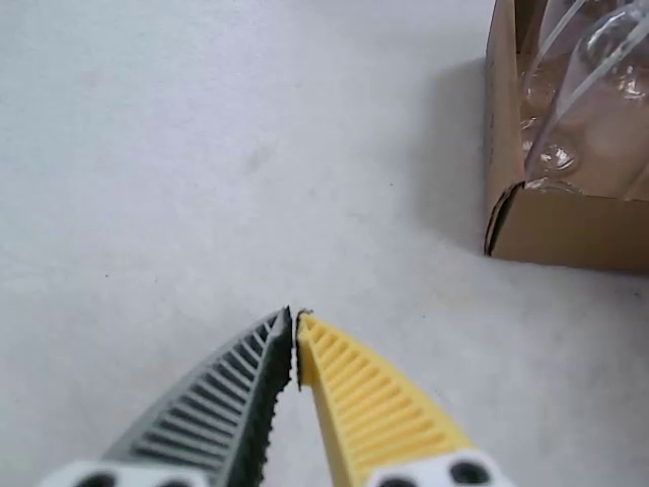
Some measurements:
Tell me the distance between the camera and pixel (605, 196). About 16.6 cm
Tell me the distance between the camera and pixel (305, 105). About 28.3 cm
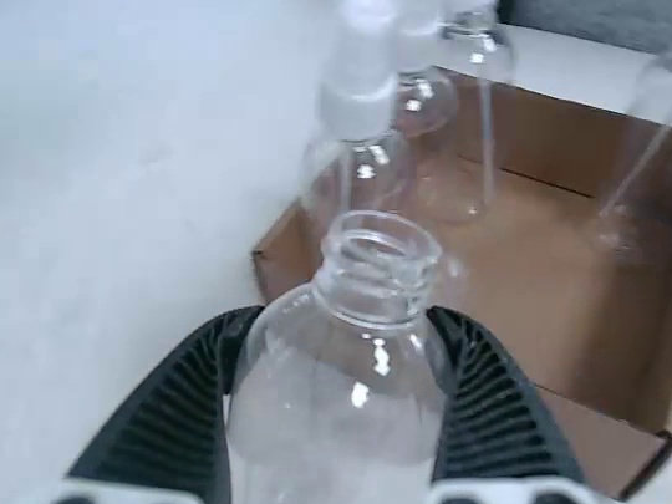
Tell me the distance between the camera and pixel (157, 393). About 9.9 cm
Tell me the distance between the camera and pixel (295, 125). About 39.5 cm
